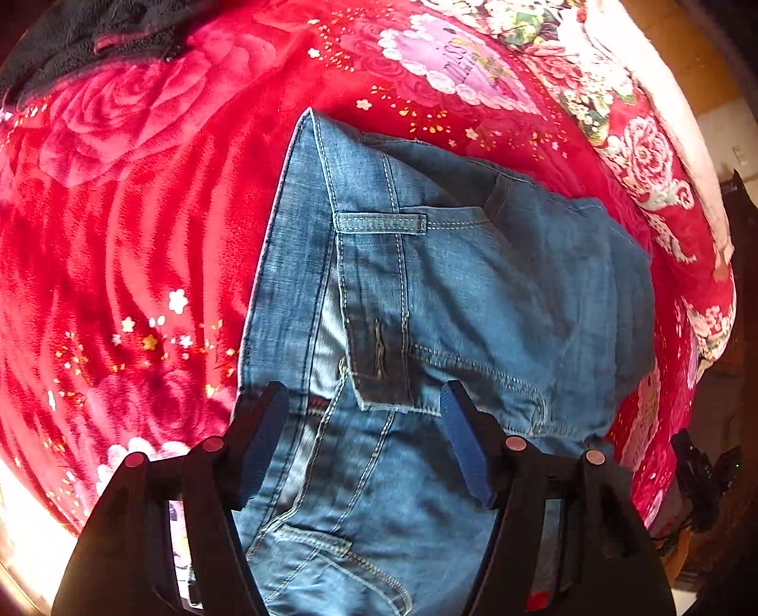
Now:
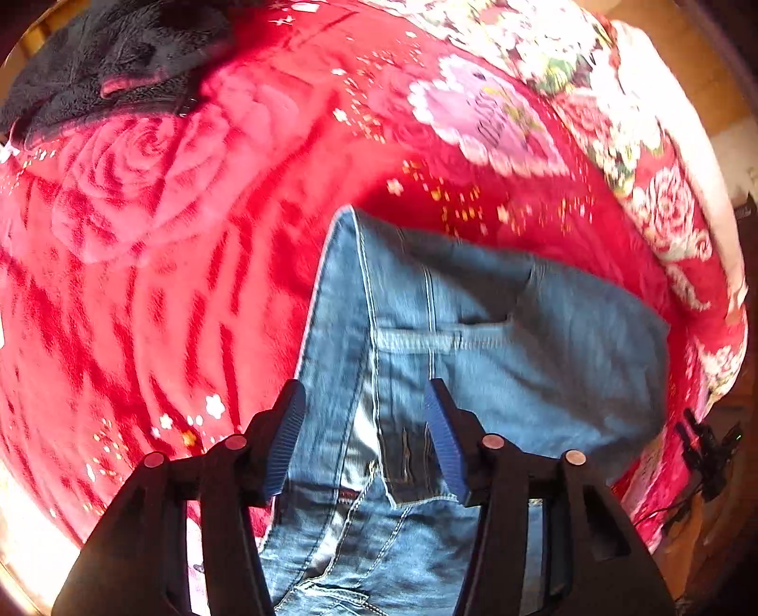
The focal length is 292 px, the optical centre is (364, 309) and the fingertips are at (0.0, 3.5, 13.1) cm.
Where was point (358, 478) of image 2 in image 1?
[329, 382]
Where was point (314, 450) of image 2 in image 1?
[279, 345]
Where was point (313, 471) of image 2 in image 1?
[278, 372]
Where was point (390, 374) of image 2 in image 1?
[356, 259]
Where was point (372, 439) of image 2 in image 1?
[339, 329]
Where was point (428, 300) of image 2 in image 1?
[389, 182]
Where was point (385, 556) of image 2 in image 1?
[366, 487]
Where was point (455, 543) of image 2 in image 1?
[448, 471]
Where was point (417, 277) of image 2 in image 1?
[374, 161]
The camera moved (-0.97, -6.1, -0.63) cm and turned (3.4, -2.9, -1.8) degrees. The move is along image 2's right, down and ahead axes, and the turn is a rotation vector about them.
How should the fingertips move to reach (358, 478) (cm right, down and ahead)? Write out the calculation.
Same point in image 1: (329, 382)
Lens distortion: too large to triangulate
Depth by eye ≈ 16.4 cm
Right of the camera ≈ -0.4 cm
Down from the camera ≈ 10.7 cm
Offset = (right, down, depth) - fingertips = (-0.4, 10.7, 16.4) - (0.0, 3.5, 13.1) = (-0.4, 7.2, 3.3) cm
If I closed now, would that point be between the fingertips? no
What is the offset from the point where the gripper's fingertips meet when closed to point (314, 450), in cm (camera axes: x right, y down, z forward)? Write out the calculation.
Same point in image 1: (279, 345)
Lens distortion: too large to triangulate
Depth by eye ≈ 16.3 cm
Right of the camera ≈ -3.1 cm
Down from the camera ≈ 8.6 cm
Offset = (right, down, depth) - fingertips = (-3.1, 8.6, 16.3) - (0.0, 3.5, 13.1) = (-3.1, 5.1, 3.2) cm
If I closed now, would that point be between the fingertips? no
